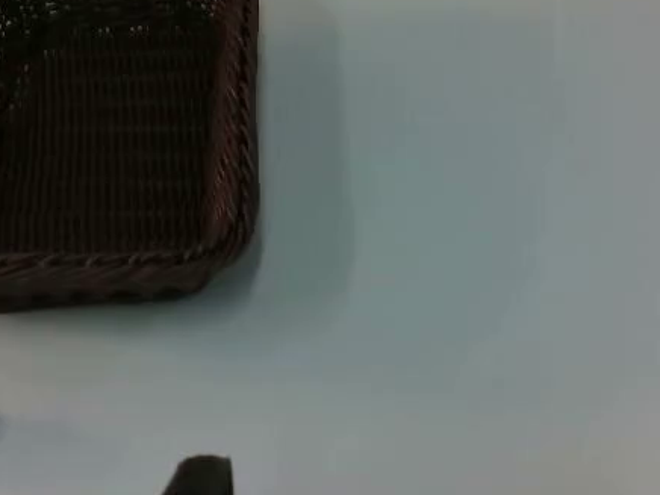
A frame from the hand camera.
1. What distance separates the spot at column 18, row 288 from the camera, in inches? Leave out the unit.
17.2
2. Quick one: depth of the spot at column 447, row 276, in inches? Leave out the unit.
19.7
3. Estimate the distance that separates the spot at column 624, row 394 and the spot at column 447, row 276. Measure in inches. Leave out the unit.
4.2
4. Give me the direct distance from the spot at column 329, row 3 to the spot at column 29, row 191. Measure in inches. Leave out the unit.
10.4
